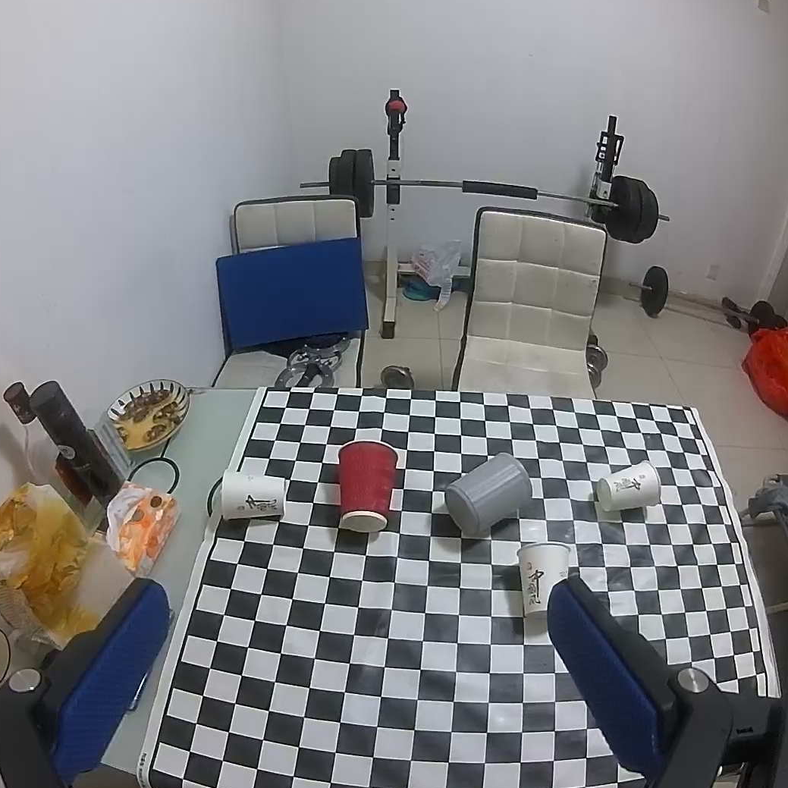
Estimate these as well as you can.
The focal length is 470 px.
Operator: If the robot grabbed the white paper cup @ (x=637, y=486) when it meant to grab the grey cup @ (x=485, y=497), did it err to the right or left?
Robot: right
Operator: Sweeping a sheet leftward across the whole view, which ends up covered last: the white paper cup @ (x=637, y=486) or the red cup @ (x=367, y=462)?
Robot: the red cup
